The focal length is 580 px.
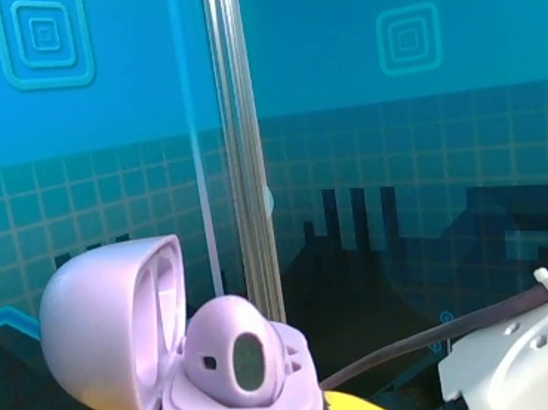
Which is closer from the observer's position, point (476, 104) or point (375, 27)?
point (476, 104)

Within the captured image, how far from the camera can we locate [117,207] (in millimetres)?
684

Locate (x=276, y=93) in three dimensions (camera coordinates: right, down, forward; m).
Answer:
(0.002, -0.154, 0.806)

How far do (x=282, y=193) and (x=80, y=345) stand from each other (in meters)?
0.77

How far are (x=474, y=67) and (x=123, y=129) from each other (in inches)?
16.09

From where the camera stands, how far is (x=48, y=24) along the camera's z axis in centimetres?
61.4

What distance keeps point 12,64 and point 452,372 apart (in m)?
0.53

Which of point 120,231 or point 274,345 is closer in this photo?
point 274,345

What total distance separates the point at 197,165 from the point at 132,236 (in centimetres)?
14.8

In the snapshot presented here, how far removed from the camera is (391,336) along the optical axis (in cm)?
78.5

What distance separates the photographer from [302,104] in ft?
2.58

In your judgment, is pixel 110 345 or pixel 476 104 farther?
pixel 476 104

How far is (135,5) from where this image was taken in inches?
28.04

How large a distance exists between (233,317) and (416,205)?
679 millimetres

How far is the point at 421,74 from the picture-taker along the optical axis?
27.01 inches

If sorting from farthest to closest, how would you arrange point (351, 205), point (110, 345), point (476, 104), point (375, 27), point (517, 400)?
point (351, 205), point (375, 27), point (476, 104), point (517, 400), point (110, 345)

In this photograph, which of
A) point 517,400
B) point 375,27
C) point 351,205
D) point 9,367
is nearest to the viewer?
point 517,400

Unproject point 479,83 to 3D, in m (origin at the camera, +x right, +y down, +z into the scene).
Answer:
(0.224, -0.133, 0.651)

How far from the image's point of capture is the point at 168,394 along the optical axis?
0.226 ft

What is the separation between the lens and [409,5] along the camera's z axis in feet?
2.22

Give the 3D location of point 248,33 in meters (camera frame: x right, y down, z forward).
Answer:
(-0.037, -0.239, 0.810)

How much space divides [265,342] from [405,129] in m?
0.67

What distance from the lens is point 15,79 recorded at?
0.58 metres
